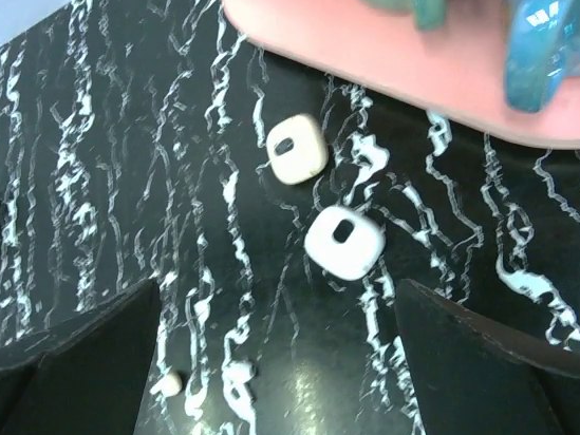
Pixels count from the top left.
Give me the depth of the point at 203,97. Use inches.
16.2 in from the camera.
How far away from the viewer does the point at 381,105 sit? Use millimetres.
About 328 mm from the camera.
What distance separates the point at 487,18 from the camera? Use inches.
11.0 in or so.
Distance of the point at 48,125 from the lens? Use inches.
Looks like 20.3 in.
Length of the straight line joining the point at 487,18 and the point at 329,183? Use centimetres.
I'd say 15.3 cm.
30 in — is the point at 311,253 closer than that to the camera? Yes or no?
Yes.
